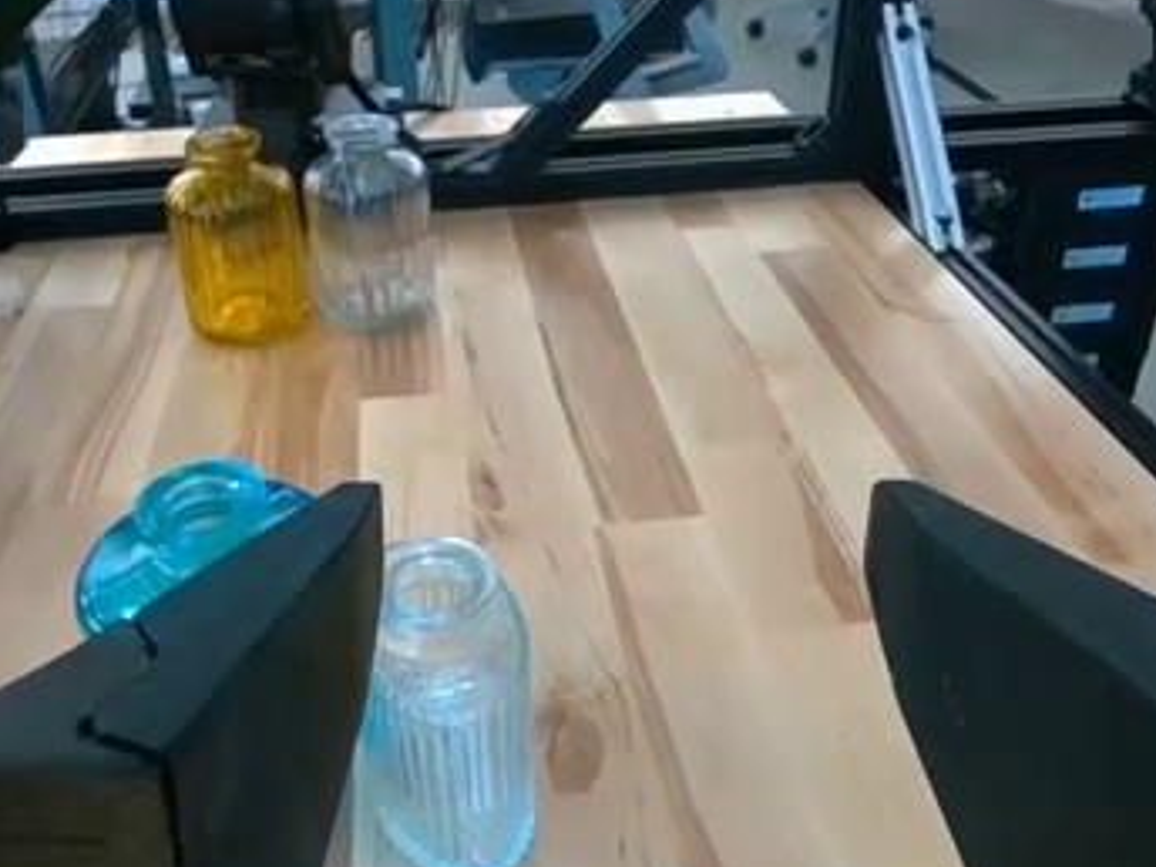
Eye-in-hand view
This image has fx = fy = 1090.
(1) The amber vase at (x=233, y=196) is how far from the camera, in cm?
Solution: Its depth is about 51.3 centimetres.
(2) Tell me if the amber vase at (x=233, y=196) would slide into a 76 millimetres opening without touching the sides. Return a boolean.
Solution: True
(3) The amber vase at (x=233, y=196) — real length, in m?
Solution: Around 0.103 metres, longest side.
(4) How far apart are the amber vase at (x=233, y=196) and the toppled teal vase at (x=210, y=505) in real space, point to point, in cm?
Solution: ~26.1 centimetres
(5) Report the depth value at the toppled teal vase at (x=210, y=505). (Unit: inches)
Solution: Maybe 11.2 inches.
